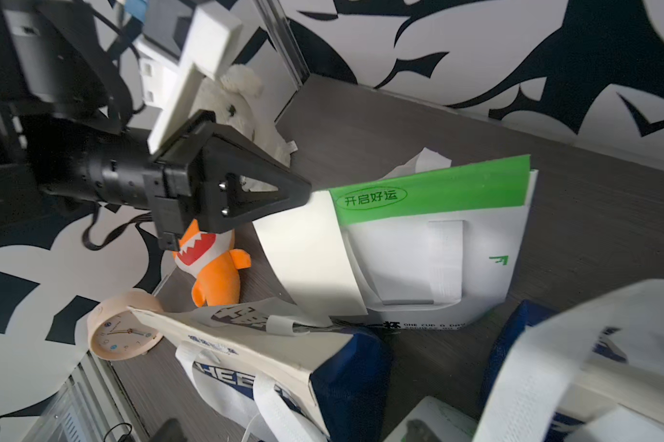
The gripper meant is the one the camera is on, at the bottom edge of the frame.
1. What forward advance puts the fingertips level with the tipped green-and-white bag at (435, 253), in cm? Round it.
17
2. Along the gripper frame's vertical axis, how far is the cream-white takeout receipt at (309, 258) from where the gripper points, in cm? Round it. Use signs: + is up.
-5
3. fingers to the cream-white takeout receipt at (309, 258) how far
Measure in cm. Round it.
20
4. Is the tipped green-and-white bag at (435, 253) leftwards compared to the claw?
no
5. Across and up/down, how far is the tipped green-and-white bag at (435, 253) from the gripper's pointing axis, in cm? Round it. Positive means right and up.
11, -3
